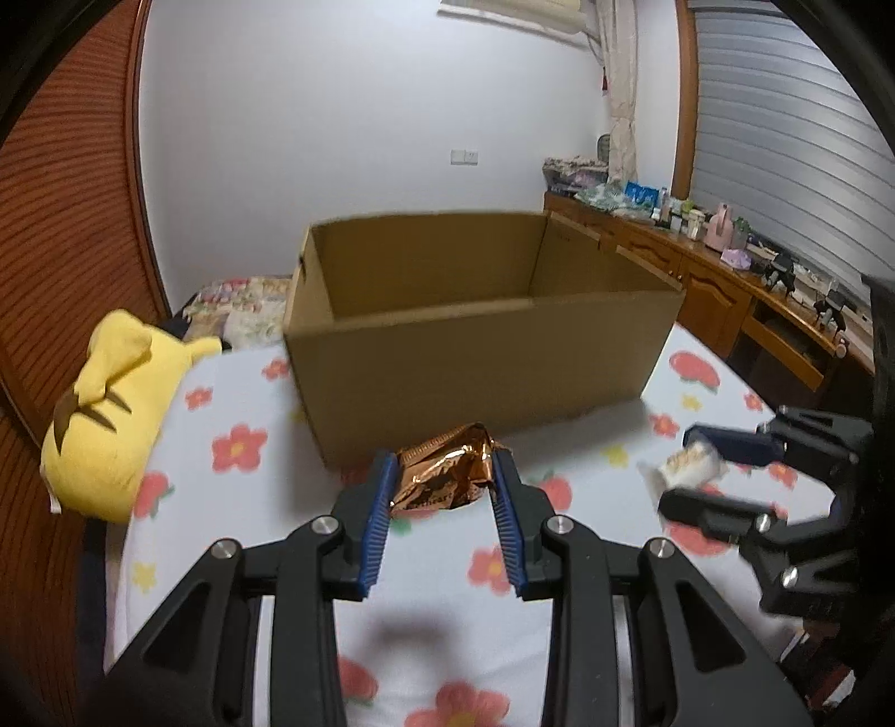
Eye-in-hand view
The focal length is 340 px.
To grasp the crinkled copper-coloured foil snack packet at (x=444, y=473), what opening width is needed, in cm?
3.2
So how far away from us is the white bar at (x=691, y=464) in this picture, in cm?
12.5
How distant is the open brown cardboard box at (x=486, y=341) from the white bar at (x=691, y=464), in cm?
13.0
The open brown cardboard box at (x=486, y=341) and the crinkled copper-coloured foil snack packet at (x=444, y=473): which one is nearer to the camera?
crinkled copper-coloured foil snack packet
